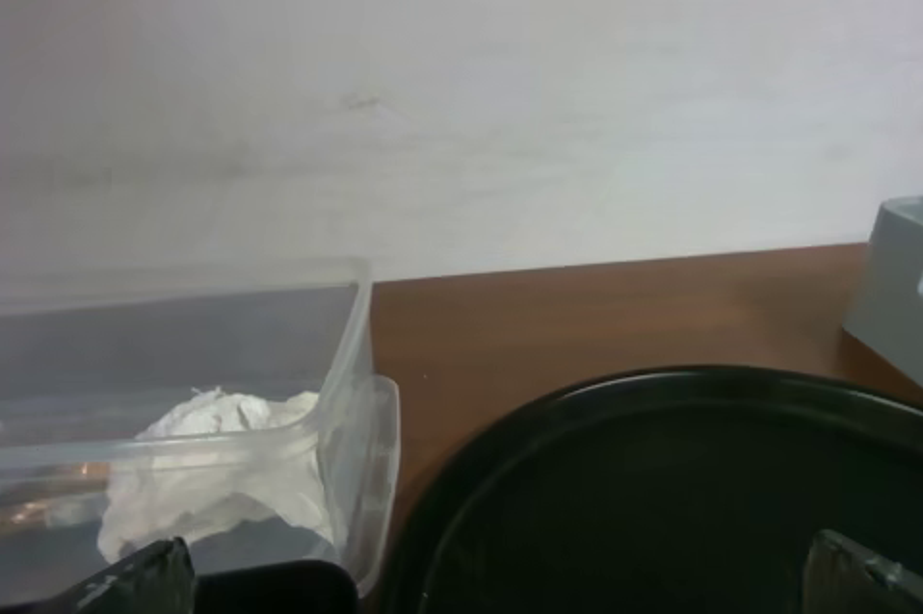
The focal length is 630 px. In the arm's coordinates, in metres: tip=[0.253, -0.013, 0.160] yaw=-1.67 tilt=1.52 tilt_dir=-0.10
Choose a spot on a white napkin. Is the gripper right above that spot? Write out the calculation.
White napkin: at (184, 497)
Going straight down, the gripper lands: below the picture
Gap right in the picture ≈ -0.156 m
Gap up in the picture ≈ 0.154 m
Picture right, in the arm's axes = (cos(yaw), sin(yaw)) = (cos(-1.67), sin(-1.67)) = (-0.099, -0.995)
Picture up, in the arm's axes = (-sin(yaw), cos(yaw)) = (0.995, -0.099)
Move = gap right × picture right + gap up × picture up = -0.156 × (-0.099, -0.995) + 0.154 × (0.995, -0.099) = (0.169, 0.140) m
New position = tip + move = (0.253, -0.013) + (0.169, 0.140) = (0.422, 0.127) m
Length of the move = √(0.169² + 0.140²) = 0.219 m
Lined up (within 0.02 m)? 0.219 ≥ 0.02, so no
